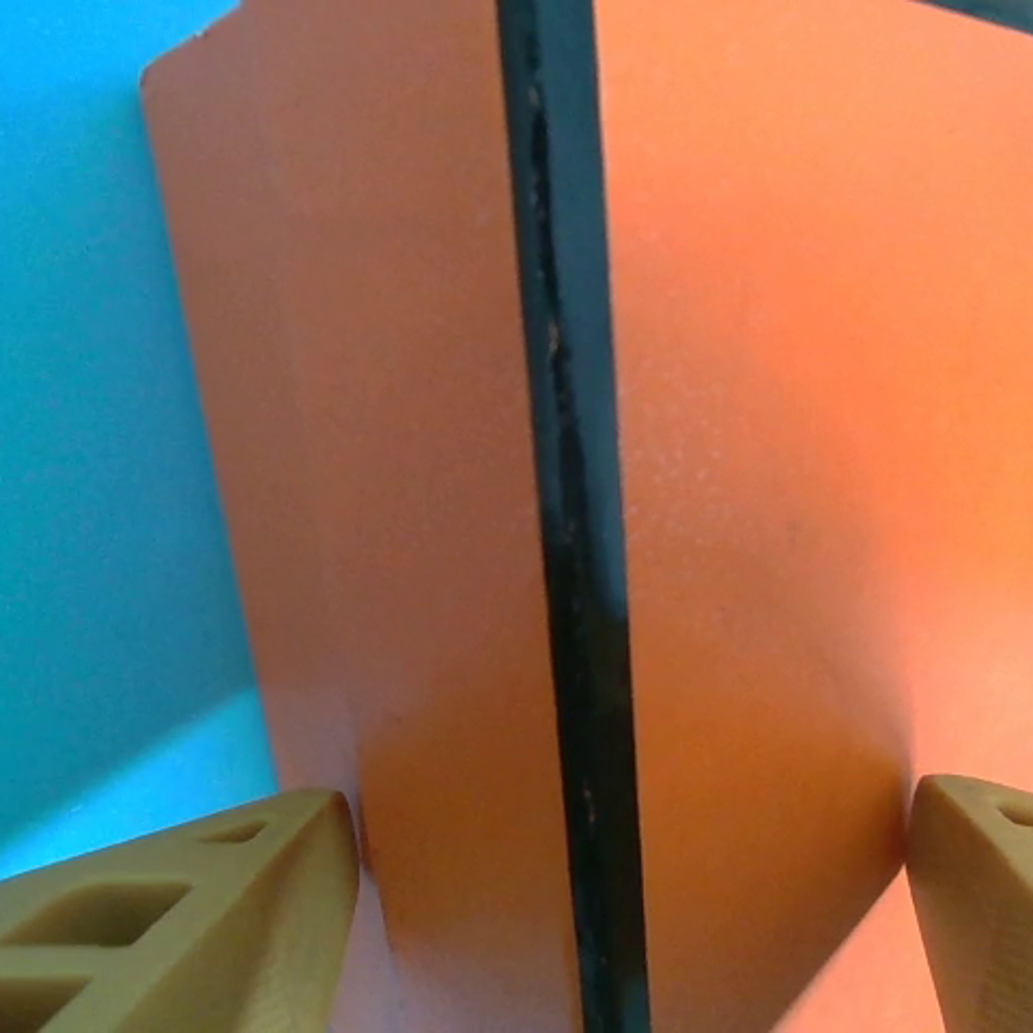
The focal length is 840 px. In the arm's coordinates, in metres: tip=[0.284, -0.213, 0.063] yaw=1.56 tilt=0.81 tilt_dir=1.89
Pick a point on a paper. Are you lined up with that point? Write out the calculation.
Paper: pixel (46, 431)
Spot straight below the gripper: (624, 817)
Gap right in the image ≈ -0.041 m
Gap up in the image ≈ 0.043 m
Image right, in the arm's axes = (cos(yaw), sin(yaw)) = (cos(1.56), sin(1.56)) = (0.011, 1.000)
Image up, in the arm's axes = (-sin(yaw), cos(yaw)) = (-1.000, 0.011)
Move = gap right × image right + gap up × image up = -0.041 × (0.011, 1.000) + 0.043 × (-1.000, 0.011) = (-0.043, -0.041) m
Goal = tip + move = (0.284, -0.213) + (-0.043, -0.041) = (0.241, -0.254) m
Length of the move = √((-0.043)² + (-0.041)²) = 0.059 m
Lined up (within 0.02 m)? 0.059 ≥ 0.02, so no
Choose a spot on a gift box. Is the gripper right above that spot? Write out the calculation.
Gift box: pixel (799, 431)
Spot straight below the gripper: (624, 817)
Gap right in the image ≈ -0.003 m
Gap up in the image ≈ 0.046 m
Image right, in the arm's axes = (cos(yaw), sin(yaw)) = (cos(1.56), sin(1.56)) = (0.011, 1.000)
Image up, in the arm's axes = (-sin(yaw), cos(yaw)) = (-1.000, 0.011)
Move = gap right × image right + gap up × image up = -0.003 × (0.011, 1.000) + 0.046 × (-1.000, 0.011) = (-0.046, -0.002) m
Goal = tip + move = (0.284, -0.213) + (-0.046, -0.002) = (0.238, -0.215) m
Length of the move = √((-0.046)² + (-0.002)²) = 0.046 m
Lined up (within 0.02 m)? 0.046 ≥ 0.02, so no
